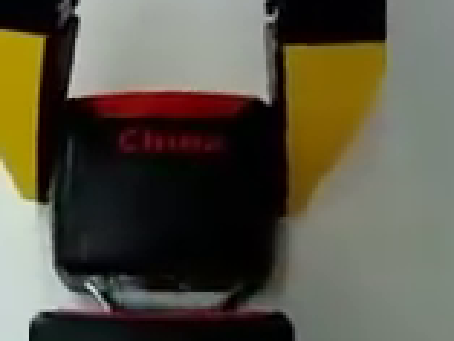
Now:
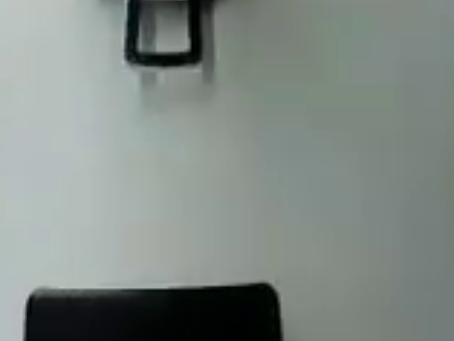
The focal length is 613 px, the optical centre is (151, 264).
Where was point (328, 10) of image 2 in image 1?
out of view
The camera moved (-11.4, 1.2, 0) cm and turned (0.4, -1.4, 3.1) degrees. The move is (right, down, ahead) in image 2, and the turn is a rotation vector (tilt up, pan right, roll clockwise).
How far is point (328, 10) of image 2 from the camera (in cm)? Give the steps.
In image 1: out of view, so can't triangulate
Depth by eye: about 17.8 cm
